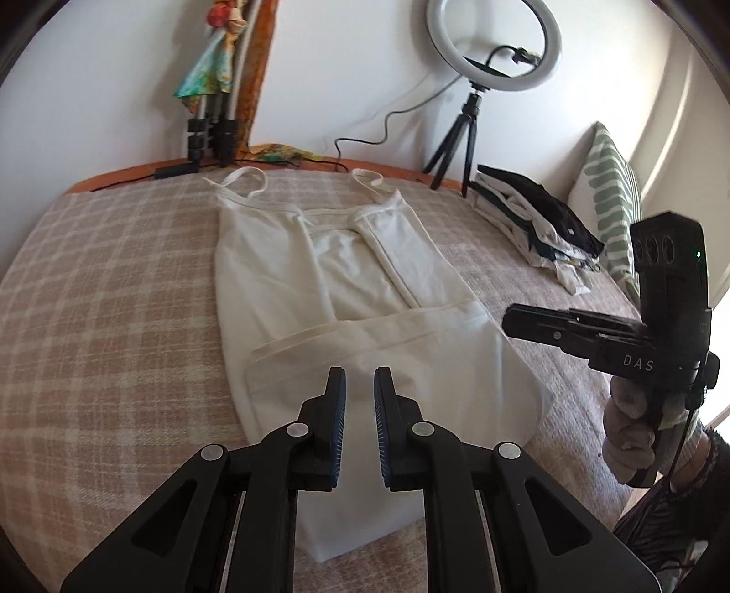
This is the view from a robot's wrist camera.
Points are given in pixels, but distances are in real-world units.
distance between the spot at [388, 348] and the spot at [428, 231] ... 0.222 m
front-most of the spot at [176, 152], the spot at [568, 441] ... the spot at [568, 441]
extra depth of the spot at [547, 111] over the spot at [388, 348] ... 0.308 m
